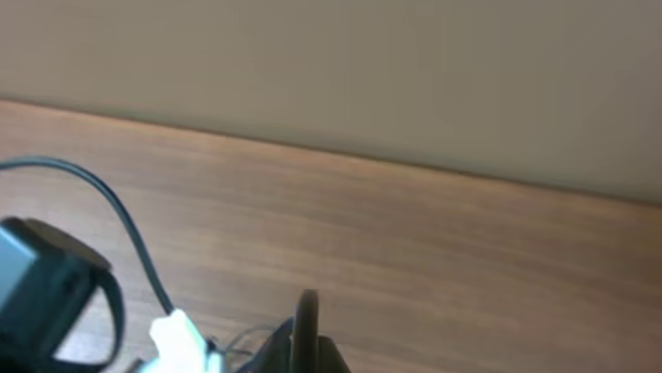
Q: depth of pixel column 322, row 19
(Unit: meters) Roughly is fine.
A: Roughly 0.54 meters
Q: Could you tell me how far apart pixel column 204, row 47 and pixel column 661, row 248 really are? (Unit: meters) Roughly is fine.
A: Roughly 0.55 meters
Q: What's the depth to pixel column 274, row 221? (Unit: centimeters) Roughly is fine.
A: Roughly 64 centimeters
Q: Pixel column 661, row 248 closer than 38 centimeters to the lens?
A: No
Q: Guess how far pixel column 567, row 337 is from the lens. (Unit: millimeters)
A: Roughly 572 millimeters
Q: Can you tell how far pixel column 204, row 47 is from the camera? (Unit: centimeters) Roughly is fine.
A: Roughly 60 centimeters
